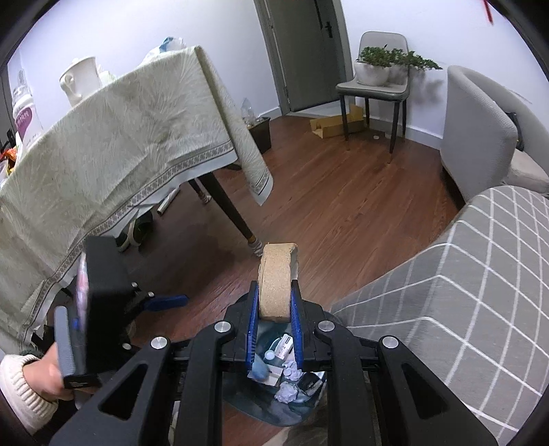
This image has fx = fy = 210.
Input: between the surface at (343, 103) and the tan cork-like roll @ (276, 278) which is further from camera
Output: the surface at (343, 103)
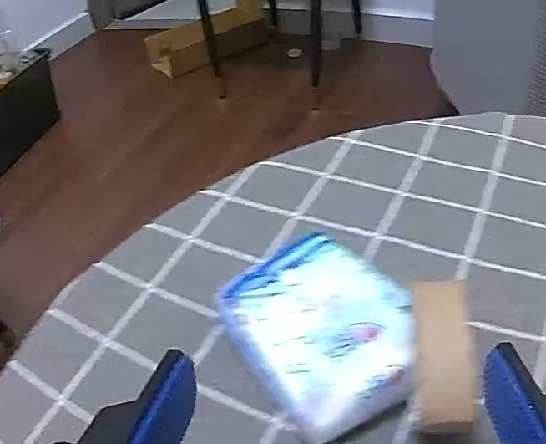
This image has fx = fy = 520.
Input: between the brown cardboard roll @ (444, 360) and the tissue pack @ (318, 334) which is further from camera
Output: the tissue pack
